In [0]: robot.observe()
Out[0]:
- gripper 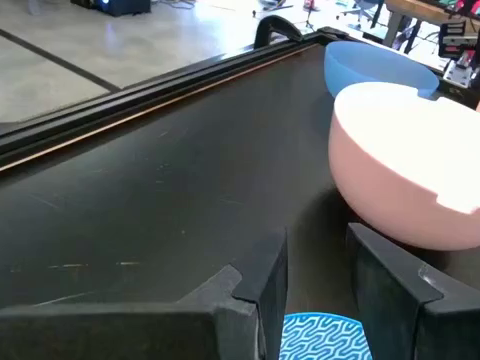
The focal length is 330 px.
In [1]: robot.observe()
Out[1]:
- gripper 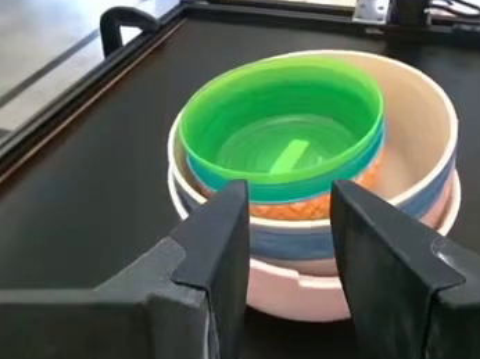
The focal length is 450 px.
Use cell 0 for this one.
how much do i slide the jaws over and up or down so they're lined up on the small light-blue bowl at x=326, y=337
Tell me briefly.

Jog 15 mm to the right and 108 mm down.

